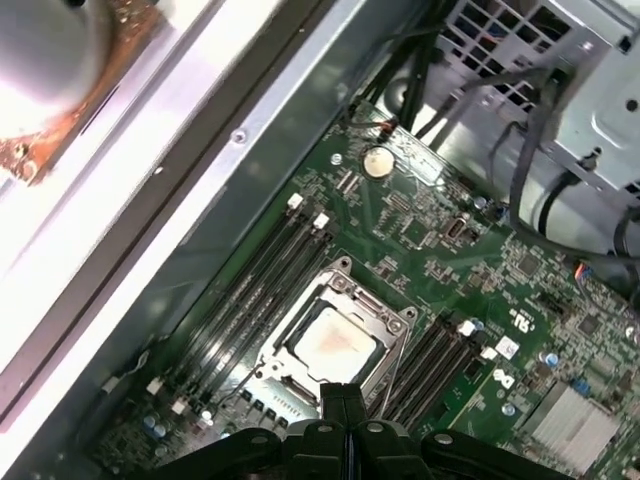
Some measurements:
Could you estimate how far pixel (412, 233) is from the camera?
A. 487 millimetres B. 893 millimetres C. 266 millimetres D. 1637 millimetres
C
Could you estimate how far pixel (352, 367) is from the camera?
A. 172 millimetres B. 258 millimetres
B
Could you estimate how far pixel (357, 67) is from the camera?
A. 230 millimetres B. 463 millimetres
A
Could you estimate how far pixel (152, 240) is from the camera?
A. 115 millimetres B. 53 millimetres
A
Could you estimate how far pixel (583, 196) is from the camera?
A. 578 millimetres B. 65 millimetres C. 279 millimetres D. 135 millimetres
C
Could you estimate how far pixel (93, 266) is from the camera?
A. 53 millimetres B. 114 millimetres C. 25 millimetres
B
